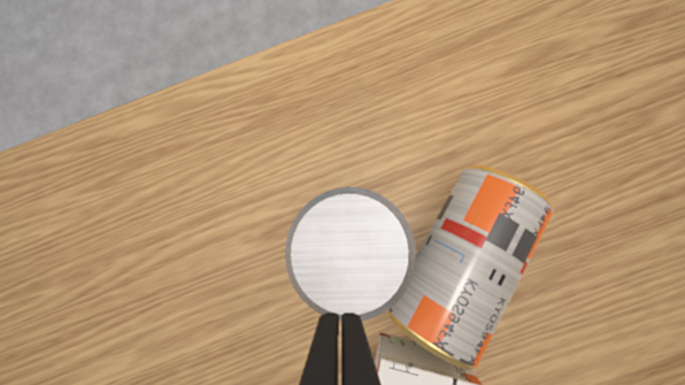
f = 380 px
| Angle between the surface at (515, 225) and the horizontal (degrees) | 13 |
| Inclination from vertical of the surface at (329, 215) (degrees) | 90 |
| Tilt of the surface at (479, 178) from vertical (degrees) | 44 |
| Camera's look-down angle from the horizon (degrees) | 82 |
